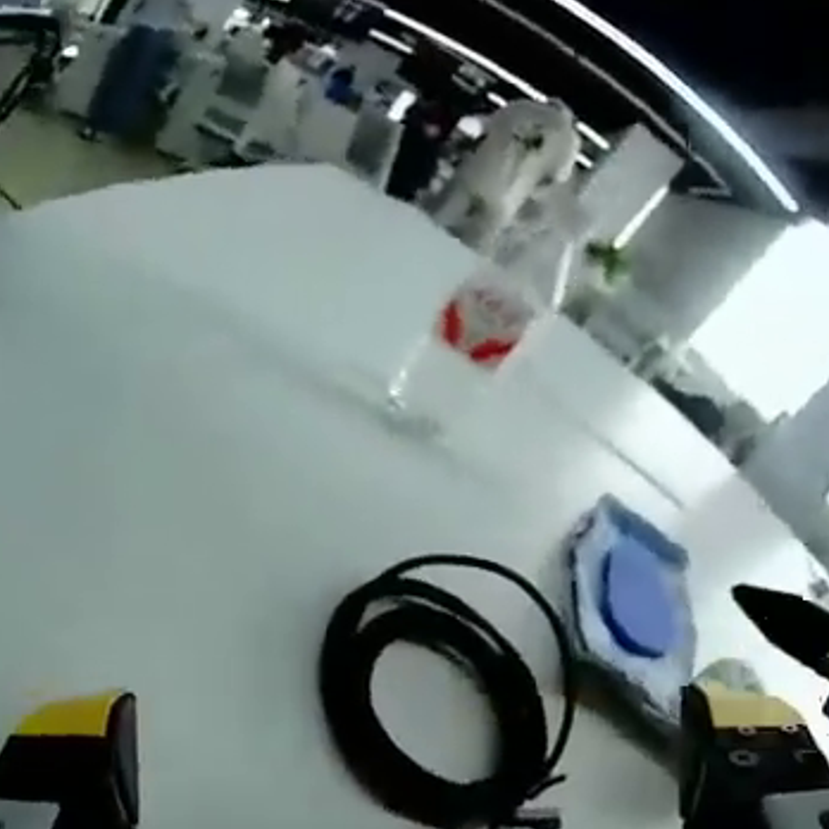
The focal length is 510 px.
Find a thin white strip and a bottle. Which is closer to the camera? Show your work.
Thin white strip: pixel (739, 146), depth ≈ 270.7 cm
Bottle: pixel (518, 287), depth ≈ 26.4 cm
Depths: 26.4 < 270.7
Closer to the camera: bottle
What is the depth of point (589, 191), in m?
4.781
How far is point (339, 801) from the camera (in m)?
0.145
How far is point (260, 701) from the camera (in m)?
0.157
